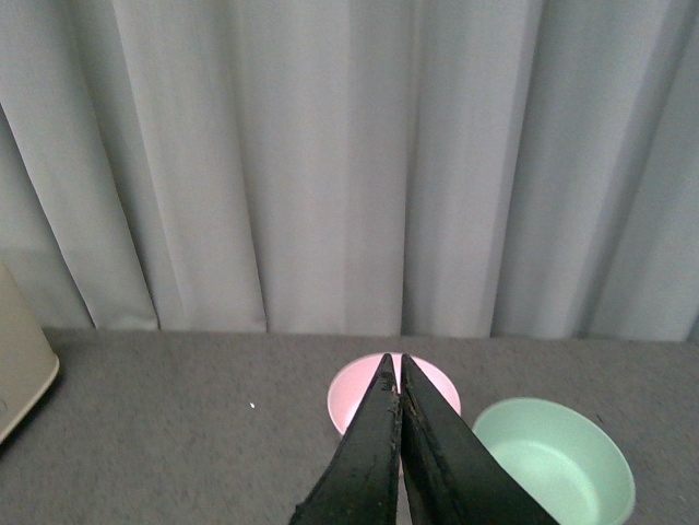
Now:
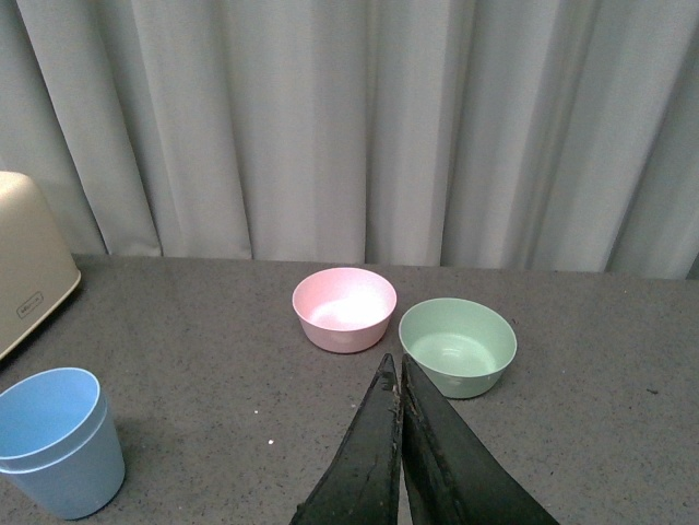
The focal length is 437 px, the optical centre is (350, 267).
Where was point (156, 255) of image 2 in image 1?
[152, 328]
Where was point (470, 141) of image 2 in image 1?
[530, 193]
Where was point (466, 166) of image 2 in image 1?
[525, 222]
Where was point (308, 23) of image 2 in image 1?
[344, 59]
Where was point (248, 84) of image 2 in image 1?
[265, 132]
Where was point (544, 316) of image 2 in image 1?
[634, 409]
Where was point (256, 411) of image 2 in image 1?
out of view
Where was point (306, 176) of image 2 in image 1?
[335, 239]
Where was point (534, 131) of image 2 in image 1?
[614, 183]
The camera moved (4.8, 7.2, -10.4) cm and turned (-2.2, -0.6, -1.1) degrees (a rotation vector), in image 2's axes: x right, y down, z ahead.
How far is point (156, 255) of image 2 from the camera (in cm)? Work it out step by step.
Same point in image 1: (152, 328)
Lens distortion: small
Without the rotation = (152, 328) rotated by (2.2, 0.6, 1.1) degrees = (157, 307)
Parallax in y = 307 - 255 = 52 px
Pixels from centre = 307 - 267 = 40 px
Depth = (focal length * move down - pixels from centre * move ahead) / parallax = (437 * 7.2 - 40 * (-10.4)) / 52 = (3146.4 - (-416)) / 52 = 3562.4 / 52 = 68.5 cm
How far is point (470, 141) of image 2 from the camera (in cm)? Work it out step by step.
Same point in image 1: (530, 193)
Lens distortion: small
Without the rotation = (530, 193) rotated by (2.2, 0.6, 1.1) degrees = (538, 179)
Parallax in x = 538 - 470 = 68 px
Pixels from centre = 538 - 350 = 188 px
Depth = (focal length * move right - pixels from centre * move ahead) / parallax = (437 * 4.8 - 188 * (-10.4)) / 68 = (2097.6 - (-1955.2)) / 68 = 4052.8 / 68 = 59.6 cm
